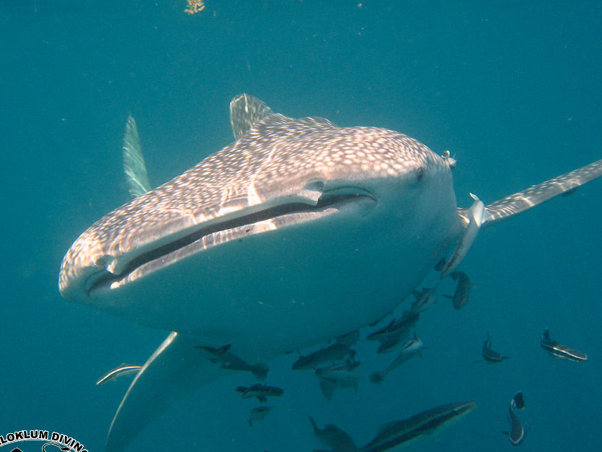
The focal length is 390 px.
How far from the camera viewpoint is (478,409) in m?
15.0

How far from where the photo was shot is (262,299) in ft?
9.35

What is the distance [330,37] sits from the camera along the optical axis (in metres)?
44.0

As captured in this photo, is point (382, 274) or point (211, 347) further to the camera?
point (211, 347)

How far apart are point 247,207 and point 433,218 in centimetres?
173

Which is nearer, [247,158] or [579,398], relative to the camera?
[247,158]

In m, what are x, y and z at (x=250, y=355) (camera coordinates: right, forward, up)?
(-0.57, 4.41, -1.46)

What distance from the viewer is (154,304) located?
8.45 ft

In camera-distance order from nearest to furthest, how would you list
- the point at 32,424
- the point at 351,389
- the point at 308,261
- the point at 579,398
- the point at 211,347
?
the point at 308,261
the point at 211,347
the point at 351,389
the point at 579,398
the point at 32,424

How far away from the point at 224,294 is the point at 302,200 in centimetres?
102

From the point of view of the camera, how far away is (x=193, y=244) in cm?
210

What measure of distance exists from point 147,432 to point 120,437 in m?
12.5

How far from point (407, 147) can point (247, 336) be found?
219 cm

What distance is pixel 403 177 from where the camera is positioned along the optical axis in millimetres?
2251

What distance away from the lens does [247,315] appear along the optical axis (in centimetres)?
310

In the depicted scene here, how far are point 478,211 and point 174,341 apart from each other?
134 inches

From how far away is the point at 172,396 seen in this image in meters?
5.45

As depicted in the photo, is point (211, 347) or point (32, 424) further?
point (32, 424)

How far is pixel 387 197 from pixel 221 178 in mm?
1175

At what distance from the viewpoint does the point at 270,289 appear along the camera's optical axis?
107 inches

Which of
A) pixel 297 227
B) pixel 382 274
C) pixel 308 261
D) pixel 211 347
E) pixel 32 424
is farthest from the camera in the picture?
pixel 32 424

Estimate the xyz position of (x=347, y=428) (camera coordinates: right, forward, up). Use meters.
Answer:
(1.54, 12.68, -6.68)

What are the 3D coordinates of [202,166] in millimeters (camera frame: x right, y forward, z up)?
(-908, 3721, 549)
